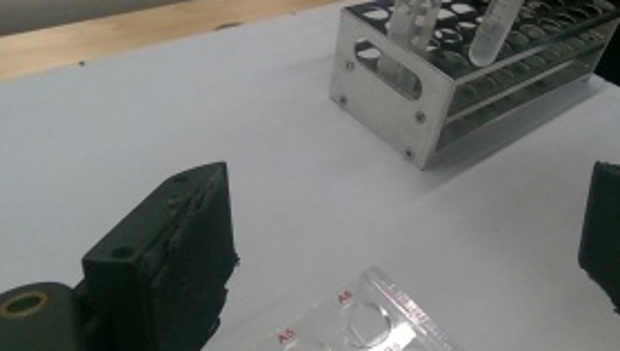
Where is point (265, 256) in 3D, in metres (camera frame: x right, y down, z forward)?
(-0.023, 0.044, 0.263)

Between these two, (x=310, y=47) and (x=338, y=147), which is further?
(x=310, y=47)

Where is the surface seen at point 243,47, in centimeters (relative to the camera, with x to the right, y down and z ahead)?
(-5.6, -10.9, 42.3)

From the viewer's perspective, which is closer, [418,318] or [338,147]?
[418,318]

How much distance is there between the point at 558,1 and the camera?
1.278 feet

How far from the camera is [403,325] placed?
15.8 centimetres

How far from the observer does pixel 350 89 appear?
0.356 meters

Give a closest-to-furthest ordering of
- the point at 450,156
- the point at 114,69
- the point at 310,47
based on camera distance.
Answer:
the point at 450,156
the point at 114,69
the point at 310,47

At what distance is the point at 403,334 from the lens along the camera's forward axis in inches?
6.15

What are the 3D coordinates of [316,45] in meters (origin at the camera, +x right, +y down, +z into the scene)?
(0.007, -0.118, 0.441)

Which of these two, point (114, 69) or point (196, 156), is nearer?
point (196, 156)

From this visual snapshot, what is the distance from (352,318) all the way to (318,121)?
0.216 metres

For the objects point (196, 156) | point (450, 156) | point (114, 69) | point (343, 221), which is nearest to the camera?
point (343, 221)

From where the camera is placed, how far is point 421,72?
294 millimetres

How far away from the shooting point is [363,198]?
30.2 centimetres

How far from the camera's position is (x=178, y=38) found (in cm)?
46.3

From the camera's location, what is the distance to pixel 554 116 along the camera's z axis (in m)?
0.393

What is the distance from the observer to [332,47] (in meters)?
0.440

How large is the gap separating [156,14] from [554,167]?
1.297 ft

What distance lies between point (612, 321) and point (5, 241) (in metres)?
0.321

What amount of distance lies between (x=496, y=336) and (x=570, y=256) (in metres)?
0.084

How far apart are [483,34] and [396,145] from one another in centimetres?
9.3

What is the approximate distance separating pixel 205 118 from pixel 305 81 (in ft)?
0.304
